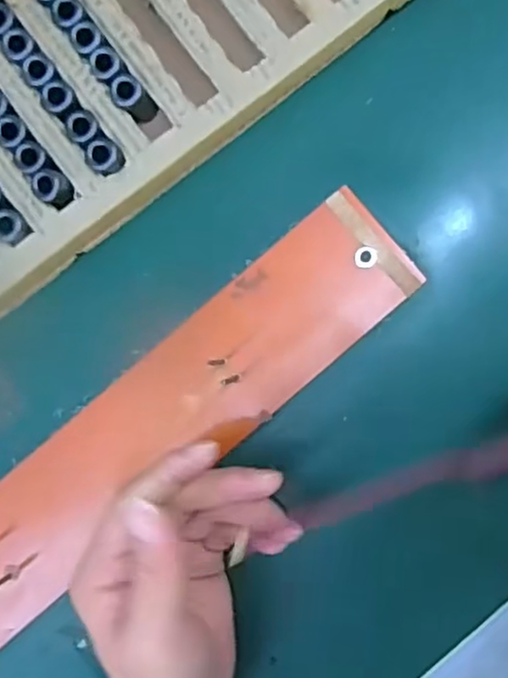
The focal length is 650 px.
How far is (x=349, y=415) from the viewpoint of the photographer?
1.232 ft

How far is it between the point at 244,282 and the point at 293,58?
125 millimetres

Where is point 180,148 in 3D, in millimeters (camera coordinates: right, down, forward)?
(-37, -105, 369)

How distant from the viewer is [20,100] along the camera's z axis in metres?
0.37

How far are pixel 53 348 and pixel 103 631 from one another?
168 millimetres

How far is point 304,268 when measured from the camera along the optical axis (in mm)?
372

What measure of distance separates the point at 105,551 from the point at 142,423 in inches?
3.53

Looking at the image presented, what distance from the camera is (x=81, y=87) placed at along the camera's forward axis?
0.37 meters

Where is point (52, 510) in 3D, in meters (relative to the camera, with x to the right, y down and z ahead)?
(-0.112, 0.099, 0.397)

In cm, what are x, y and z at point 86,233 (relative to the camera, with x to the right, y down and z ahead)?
(-9.0, -5.8, 38.2)

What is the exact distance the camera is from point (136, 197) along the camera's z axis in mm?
377

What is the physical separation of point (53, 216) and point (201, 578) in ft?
0.69

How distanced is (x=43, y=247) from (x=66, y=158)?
5.0 cm

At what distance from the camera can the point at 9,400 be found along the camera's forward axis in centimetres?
41.1

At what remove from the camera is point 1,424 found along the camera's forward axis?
41.0 cm

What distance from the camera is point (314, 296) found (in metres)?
0.37

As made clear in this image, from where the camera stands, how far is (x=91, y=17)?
37.1 cm

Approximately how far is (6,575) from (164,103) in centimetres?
27.9
